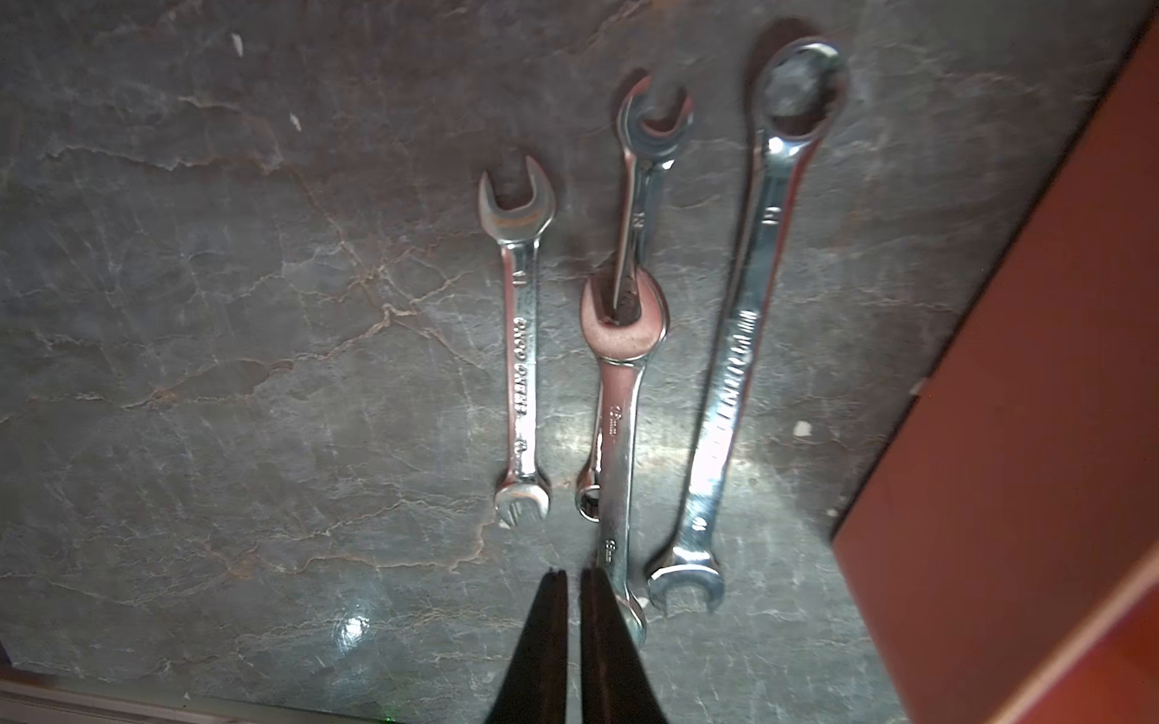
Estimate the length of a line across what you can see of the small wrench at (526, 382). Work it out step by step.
Actual span ≈ 13.5 cm
Edge pixels: (517, 206), (534, 519)
Span in pixels = √((534 − 517)² + (519 − 206)²) = 313 px
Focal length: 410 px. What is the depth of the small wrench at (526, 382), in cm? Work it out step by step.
Depth = focal length × actual span / span in pixels = 410 × 13.5 / 313 = 17.7 cm
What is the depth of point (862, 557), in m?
0.164
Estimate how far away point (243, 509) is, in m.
0.212
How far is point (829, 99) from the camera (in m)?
0.137
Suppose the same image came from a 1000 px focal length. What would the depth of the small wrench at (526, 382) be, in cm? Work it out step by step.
Depth = focal length × actual span / span in pixels = 1000 × 13.5 / 313 = 43.1 cm
